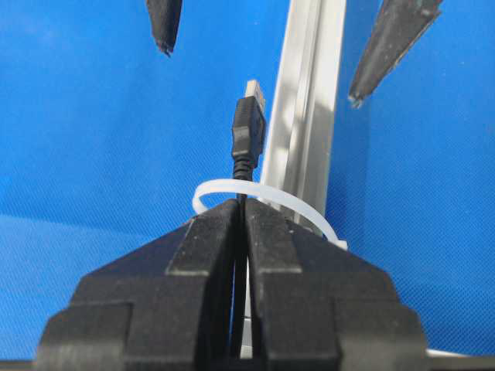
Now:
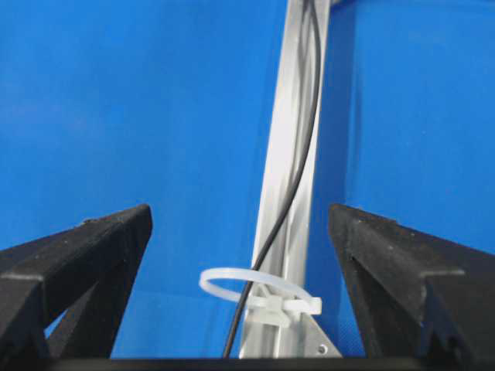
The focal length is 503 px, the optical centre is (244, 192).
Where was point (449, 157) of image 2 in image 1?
[492, 92]
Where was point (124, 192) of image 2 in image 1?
[99, 118]
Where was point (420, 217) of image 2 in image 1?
[458, 159]
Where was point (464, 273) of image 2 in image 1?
on the gripper
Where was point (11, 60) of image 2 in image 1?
out of view
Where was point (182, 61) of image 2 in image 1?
out of view
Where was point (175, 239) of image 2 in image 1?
[159, 174]
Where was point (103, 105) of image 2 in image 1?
[78, 20]
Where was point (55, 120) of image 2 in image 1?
[19, 34]
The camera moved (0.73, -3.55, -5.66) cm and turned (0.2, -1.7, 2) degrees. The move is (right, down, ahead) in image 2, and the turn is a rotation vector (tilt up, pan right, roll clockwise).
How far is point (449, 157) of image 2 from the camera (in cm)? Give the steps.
In image 1: (492, 92)
Lens distortion: small
With the camera's turn undone = (492, 92) rotated by (-0.2, 1.7, -2) degrees = (507, 83)
Disparity in y = 83 - 157 = -74 px
Pixels from centre = 83 - 192 = -109 px
Depth = (focal length * move down - pixels from centre * move ahead) / disparity = (503 * (-3.55) - (-109) * (-5.66)) / (-74) = (-1785.65 - 616.94) / (-74) = -2402.59 / (-74) = 32.5 cm
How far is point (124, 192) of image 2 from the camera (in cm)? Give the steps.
In image 1: (99, 118)
Lens distortion: small
With the camera's turn undone = (99, 118) rotated by (-0.2, 1.7, -2) degrees = (113, 125)
Disparity in y = 125 - 192 = -67 px
Pixels from centre = 125 - 192 = -67 px
Depth = (focal length * move down - pixels from centre * move ahead) / disparity = (503 * (-3.55) - (-67) * (-5.66)) / (-67) = (-1785.65 - 379.22) / (-67) = -2164.87 / (-67) = 32.3 cm
